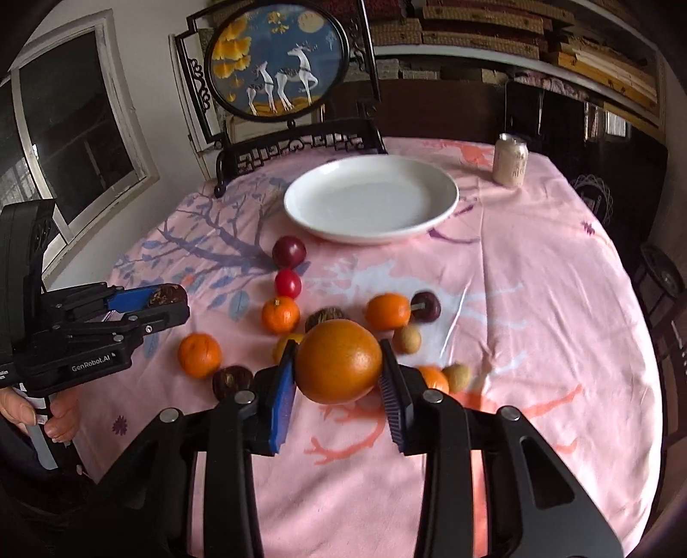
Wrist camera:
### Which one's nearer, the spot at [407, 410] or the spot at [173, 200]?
The spot at [407, 410]

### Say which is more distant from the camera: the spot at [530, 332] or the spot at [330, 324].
The spot at [530, 332]

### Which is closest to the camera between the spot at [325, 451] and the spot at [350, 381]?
The spot at [350, 381]

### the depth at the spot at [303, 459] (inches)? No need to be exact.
About 6 in

